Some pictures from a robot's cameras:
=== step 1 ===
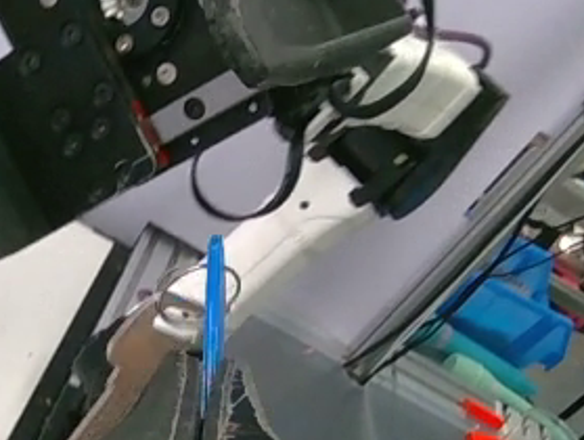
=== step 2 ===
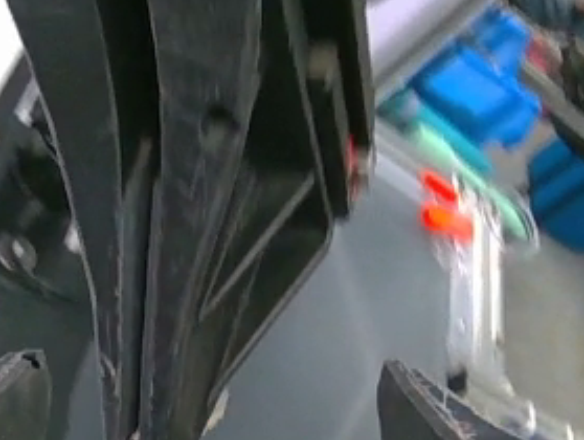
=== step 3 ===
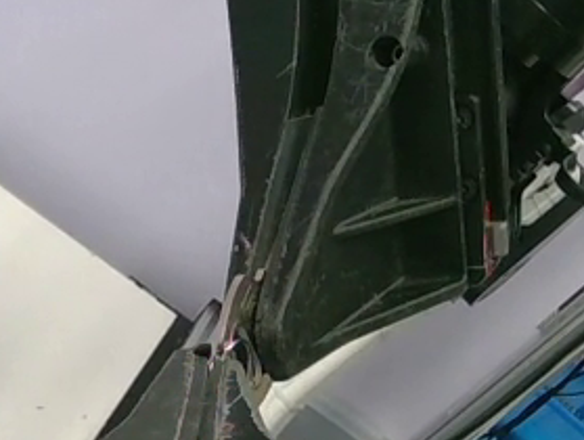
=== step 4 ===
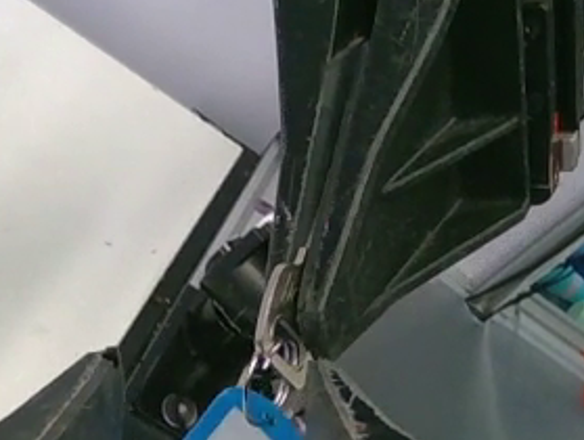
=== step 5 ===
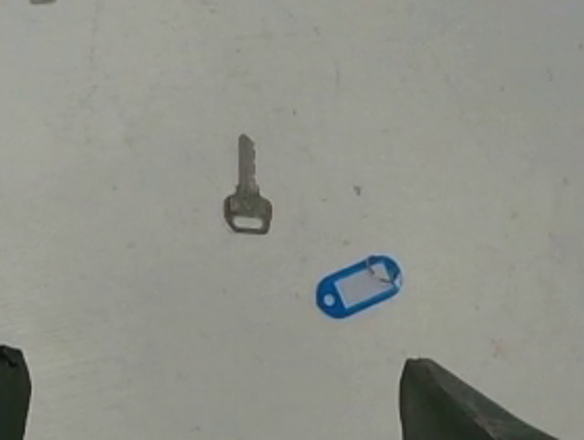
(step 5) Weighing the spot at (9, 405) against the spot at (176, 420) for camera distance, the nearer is the spot at (9, 405).
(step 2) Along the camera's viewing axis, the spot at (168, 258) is 170 millimeters out.
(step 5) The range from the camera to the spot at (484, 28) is 496 millimeters.
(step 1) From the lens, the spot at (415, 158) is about 576 millimeters away.
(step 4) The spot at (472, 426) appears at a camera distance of 827 millimeters.
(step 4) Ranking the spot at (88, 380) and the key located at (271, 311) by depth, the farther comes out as the key located at (271, 311).
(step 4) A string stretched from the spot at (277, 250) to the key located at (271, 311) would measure 14 millimeters.
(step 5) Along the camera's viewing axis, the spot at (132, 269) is 376 millimeters out.
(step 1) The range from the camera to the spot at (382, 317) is 962 millimeters.
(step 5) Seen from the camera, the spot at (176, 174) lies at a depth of 398 millimeters.
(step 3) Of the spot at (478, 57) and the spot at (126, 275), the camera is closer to the spot at (478, 57).
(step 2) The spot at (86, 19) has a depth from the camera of 161 millimeters.
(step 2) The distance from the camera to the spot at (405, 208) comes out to 984 millimeters.
